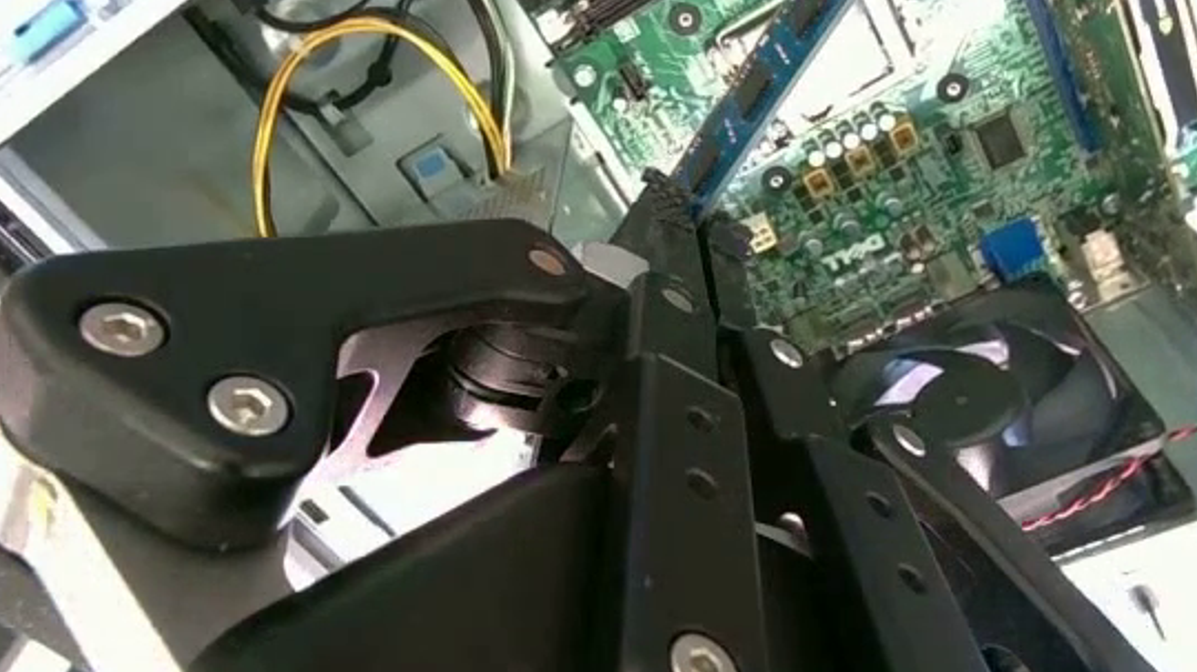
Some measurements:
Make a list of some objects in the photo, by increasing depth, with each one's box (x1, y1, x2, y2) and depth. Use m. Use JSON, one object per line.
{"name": "black cooling fan", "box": [833, 277, 1164, 521], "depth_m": 0.286}
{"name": "yellow cable", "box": [250, 16, 512, 237], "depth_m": 0.289}

